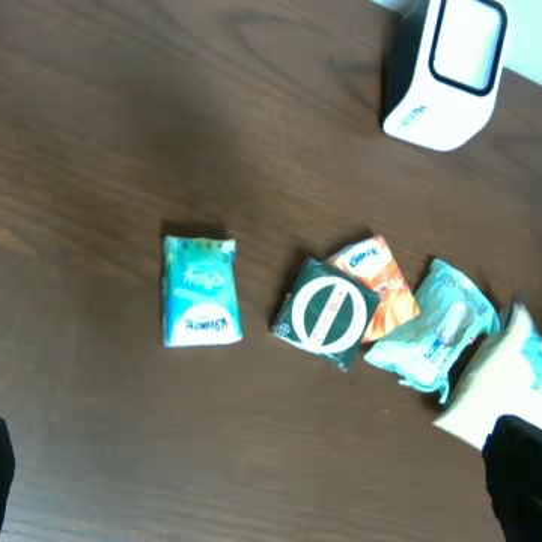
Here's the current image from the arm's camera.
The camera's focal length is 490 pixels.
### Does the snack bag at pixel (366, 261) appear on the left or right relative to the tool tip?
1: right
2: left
1

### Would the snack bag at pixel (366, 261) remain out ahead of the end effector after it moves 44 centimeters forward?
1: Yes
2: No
2

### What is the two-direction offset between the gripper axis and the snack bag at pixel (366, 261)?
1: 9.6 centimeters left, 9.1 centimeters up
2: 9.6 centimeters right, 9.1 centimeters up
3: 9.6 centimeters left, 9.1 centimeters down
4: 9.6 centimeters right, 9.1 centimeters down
4

